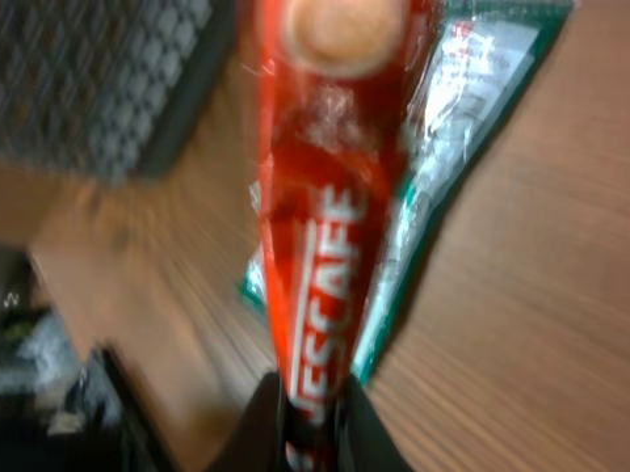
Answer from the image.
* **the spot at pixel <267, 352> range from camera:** 35.4 centimeters
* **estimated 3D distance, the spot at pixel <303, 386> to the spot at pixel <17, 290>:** 251.8 centimeters
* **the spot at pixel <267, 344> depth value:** 35.6 centimeters
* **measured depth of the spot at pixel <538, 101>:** 26.2 centimeters
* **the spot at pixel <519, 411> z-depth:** 23.0 centimeters
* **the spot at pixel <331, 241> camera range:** 7.1 centimeters
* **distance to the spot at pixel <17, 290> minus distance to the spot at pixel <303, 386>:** 202.0 centimeters
